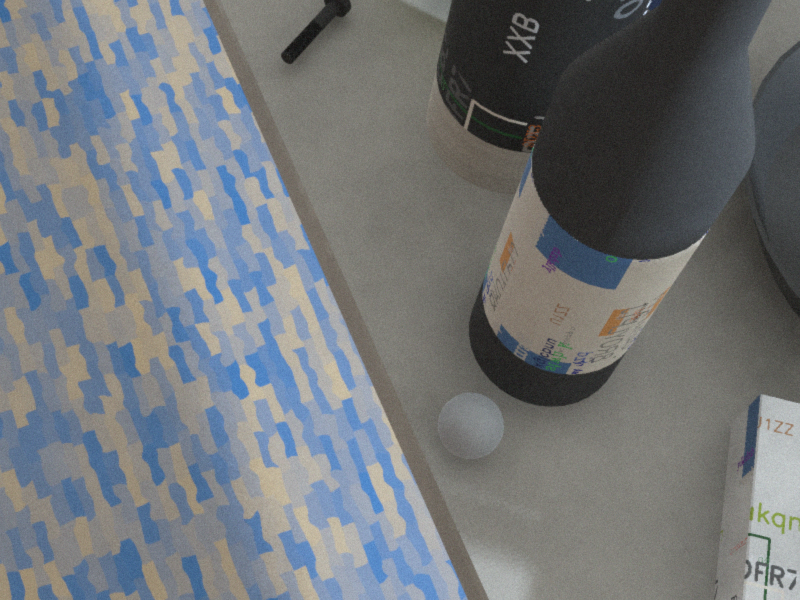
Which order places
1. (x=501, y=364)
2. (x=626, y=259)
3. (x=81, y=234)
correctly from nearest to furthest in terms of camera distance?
(x=626, y=259) < (x=501, y=364) < (x=81, y=234)

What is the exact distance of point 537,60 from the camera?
55.6 cm

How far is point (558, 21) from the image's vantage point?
0.531m

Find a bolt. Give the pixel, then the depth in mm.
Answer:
(315, 28), 677 mm

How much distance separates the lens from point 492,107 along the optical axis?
0.596 meters

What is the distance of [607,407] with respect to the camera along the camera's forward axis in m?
0.608

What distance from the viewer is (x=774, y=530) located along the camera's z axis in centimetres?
54.6

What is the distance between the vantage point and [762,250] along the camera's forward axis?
65.3 cm

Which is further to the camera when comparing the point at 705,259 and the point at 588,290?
the point at 705,259

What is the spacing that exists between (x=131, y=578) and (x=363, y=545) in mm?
248

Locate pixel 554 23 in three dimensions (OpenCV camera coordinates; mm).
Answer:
(66, -118, 533)

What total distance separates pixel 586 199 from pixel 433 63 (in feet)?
0.857

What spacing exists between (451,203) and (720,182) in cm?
22.8

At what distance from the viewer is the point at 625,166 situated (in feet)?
1.415

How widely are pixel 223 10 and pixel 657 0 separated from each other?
245mm

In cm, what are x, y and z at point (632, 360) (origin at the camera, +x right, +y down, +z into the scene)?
(11.5, 3.0, 62.1)

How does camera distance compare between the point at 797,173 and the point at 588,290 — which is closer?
the point at 588,290

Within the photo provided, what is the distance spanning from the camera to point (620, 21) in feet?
1.772
